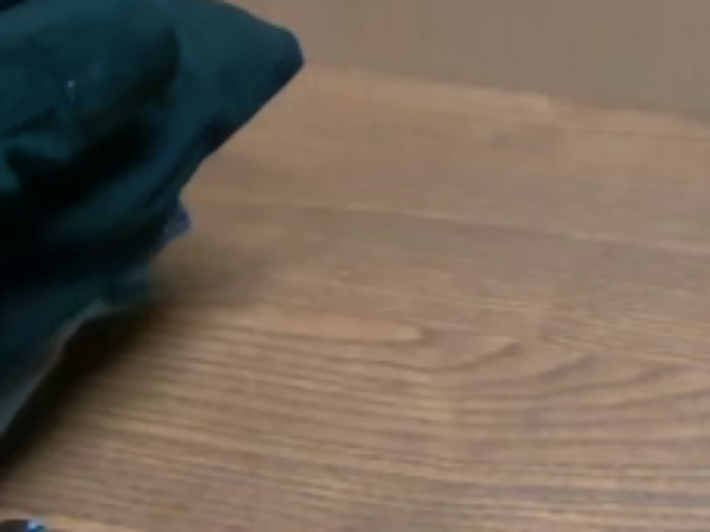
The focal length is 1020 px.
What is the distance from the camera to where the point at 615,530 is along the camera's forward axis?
32.1cm

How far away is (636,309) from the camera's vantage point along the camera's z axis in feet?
1.391

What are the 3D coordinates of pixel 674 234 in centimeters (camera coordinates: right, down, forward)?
(15.6, -1.5, 47.7)

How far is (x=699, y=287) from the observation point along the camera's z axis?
1.434ft

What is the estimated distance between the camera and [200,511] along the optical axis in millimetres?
338

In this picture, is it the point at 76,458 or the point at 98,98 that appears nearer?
the point at 98,98

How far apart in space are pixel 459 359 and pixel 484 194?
138 millimetres

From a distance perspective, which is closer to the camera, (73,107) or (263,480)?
(73,107)

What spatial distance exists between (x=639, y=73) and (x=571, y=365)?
0.268 meters

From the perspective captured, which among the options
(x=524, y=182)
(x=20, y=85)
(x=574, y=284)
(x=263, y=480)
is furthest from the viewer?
(x=524, y=182)

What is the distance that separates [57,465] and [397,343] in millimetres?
128

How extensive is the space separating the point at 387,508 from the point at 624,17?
0.365m

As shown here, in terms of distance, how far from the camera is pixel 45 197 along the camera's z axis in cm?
28.8

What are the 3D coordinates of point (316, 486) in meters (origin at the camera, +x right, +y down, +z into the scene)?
(-0.011, 0.072, 0.344)

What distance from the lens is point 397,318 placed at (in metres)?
0.424

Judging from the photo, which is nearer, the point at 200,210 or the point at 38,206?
the point at 38,206

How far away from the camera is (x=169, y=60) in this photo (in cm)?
30.6

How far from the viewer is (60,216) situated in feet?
0.975

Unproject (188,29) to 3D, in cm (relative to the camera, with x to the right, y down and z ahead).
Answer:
(-5.3, -7.8, 34.8)

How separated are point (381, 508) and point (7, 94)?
0.167 meters

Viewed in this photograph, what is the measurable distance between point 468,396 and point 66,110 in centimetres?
17.8

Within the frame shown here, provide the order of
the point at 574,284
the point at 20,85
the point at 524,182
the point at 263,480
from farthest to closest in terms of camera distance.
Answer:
the point at 524,182 > the point at 574,284 > the point at 263,480 > the point at 20,85

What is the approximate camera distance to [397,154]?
550 millimetres
